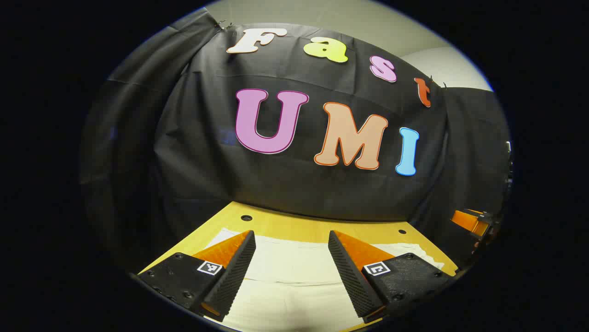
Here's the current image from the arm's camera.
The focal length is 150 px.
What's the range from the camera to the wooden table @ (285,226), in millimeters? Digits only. 561
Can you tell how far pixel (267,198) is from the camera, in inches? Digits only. 26.7
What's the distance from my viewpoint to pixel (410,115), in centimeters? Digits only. 52.7
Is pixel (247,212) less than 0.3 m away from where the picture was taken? No
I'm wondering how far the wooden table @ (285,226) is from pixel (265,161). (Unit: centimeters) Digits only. 33.0
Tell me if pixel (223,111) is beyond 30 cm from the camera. Yes
